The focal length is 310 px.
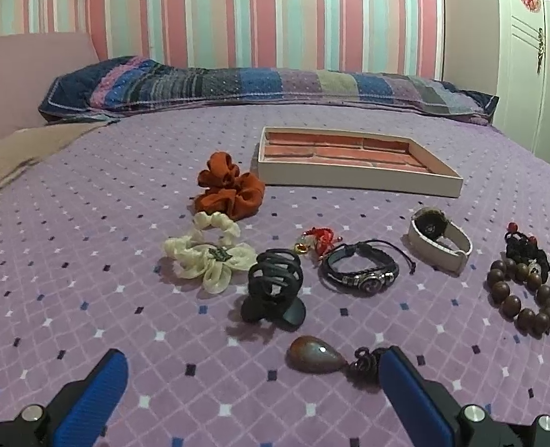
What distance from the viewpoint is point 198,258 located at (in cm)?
24.0

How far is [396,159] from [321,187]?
250mm

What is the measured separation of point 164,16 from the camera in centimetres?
148.6

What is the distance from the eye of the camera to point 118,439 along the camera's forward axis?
12.9 cm

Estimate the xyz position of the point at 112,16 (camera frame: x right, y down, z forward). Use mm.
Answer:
(-991, -1385, 1431)

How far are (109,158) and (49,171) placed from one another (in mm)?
164

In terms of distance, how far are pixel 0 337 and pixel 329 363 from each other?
0.895 ft

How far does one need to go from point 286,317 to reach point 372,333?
0.216 ft

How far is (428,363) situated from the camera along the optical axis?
18.1cm

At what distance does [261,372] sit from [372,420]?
80 mm

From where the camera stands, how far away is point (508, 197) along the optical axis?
474 millimetres

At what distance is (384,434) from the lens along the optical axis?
14.3 cm

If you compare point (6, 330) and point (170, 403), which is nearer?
point (170, 403)

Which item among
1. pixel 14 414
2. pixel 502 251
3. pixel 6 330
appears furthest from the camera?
pixel 502 251

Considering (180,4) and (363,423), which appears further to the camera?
(180,4)

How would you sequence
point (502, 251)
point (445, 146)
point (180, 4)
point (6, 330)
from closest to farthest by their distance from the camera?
1. point (6, 330)
2. point (502, 251)
3. point (445, 146)
4. point (180, 4)

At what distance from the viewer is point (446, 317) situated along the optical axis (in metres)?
0.216

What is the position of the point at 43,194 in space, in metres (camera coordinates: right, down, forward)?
(-0.422, -0.068, 0.443)

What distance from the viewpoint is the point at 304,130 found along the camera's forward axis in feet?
2.080

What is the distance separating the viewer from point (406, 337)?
20.1cm

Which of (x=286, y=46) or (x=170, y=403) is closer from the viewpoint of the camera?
(x=170, y=403)

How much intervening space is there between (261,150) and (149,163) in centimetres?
22.5

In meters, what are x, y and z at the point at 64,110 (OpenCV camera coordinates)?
(-0.950, -0.558, 1.098)
